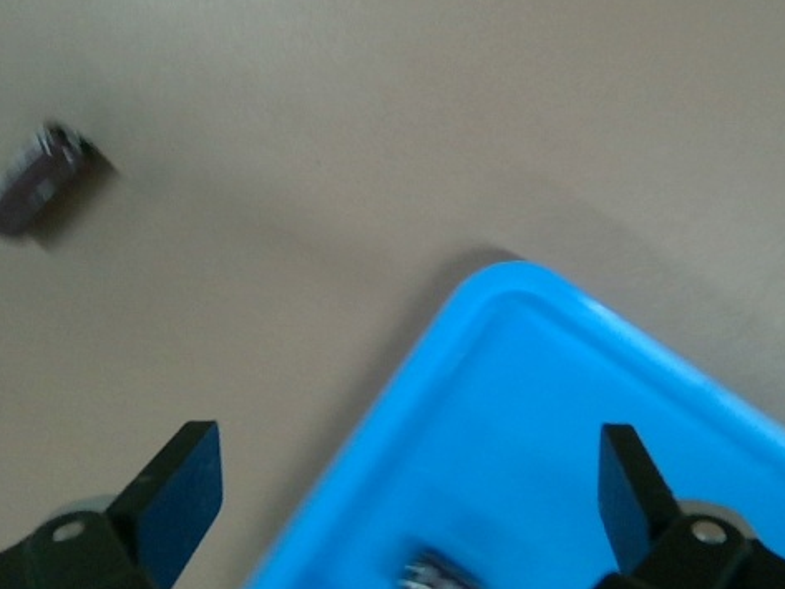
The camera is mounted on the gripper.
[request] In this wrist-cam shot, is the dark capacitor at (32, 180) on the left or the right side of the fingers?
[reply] left
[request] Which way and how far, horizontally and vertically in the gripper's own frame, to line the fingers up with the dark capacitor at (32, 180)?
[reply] 20.4 cm to the left / 6.5 cm up
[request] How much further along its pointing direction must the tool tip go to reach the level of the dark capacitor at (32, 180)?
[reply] 16.9 cm
